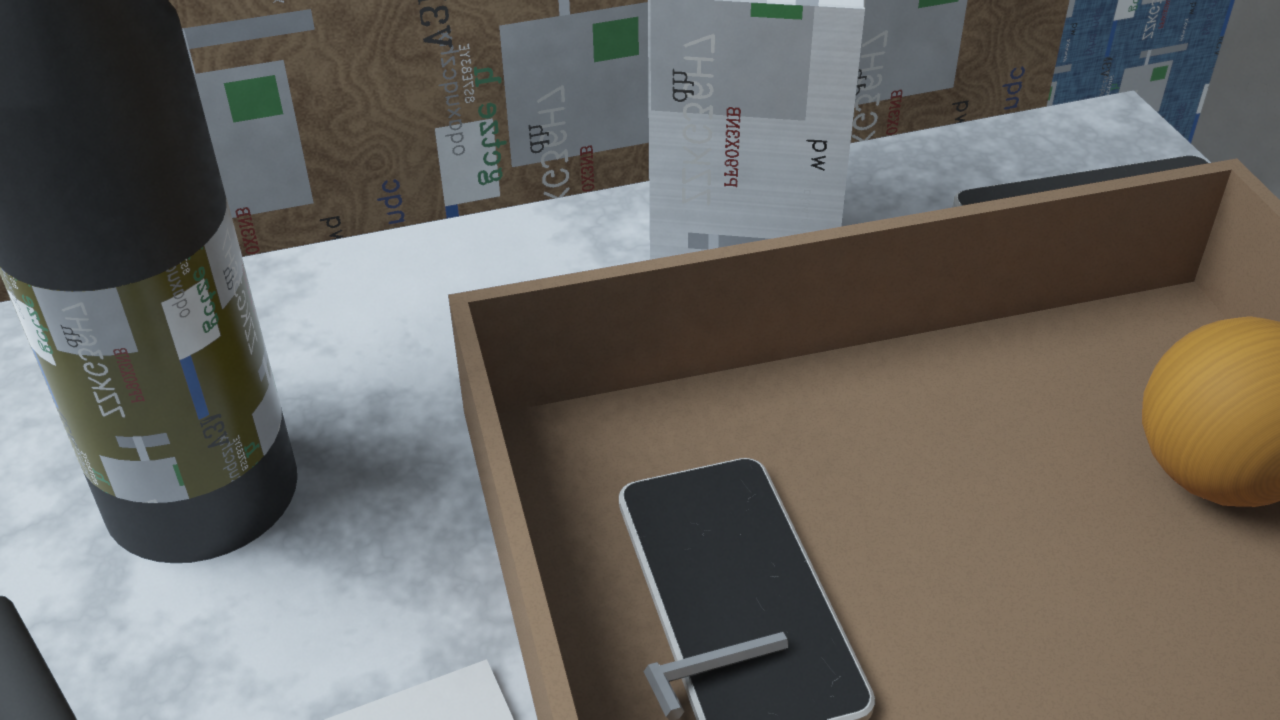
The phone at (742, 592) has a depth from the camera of 57.7 centimeters.
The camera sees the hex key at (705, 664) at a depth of 54.1 centimeters.
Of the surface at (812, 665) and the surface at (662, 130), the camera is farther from the surface at (662, 130).
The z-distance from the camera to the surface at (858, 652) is 56.4 centimeters.
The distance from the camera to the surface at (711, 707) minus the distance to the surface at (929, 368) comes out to -15.2 centimeters.
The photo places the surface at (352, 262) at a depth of 76.1 centimeters.
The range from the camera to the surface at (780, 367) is 69.1 centimeters.
